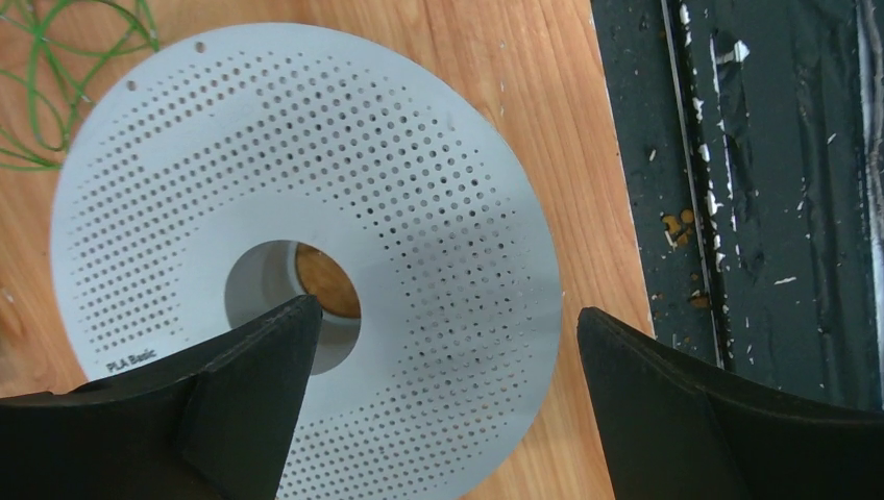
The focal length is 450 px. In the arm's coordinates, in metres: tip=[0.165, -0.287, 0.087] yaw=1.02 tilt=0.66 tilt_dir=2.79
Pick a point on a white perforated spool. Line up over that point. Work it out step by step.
White perforated spool: pixel (277, 134)
Where the gripper would land: (452, 302)
Error right in the image ≈ -0.061 m
Error up in the image ≈ 0.056 m
Image right, in the arm's axes = (cos(yaw), sin(yaw)) = (cos(1.02), sin(1.02)) = (0.523, 0.852)
Image up, in the arm's axes = (-sin(yaw), cos(yaw)) = (-0.852, 0.523)
Move = error right · image right + error up · image up = -0.061 · (0.523, 0.852) + 0.056 · (-0.852, 0.523) = (-0.080, -0.023) m
Goal = tip + move = (0.165, -0.287) + (-0.080, -0.023) = (0.085, -0.310) m
Distance to move = √((-0.080)² + (-0.023)²) = 0.083 m
Already lined up (within 0.02 m)? 0.083 ≥ 0.02, so no
